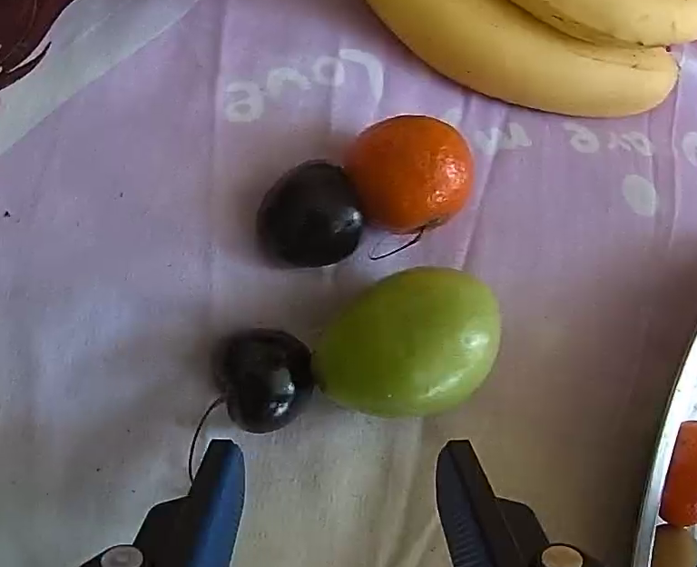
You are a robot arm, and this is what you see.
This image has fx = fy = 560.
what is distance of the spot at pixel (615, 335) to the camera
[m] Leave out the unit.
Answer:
0.181
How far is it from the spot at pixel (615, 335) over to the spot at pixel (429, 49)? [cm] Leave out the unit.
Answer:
11.8
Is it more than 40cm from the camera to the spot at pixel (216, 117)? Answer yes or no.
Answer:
no
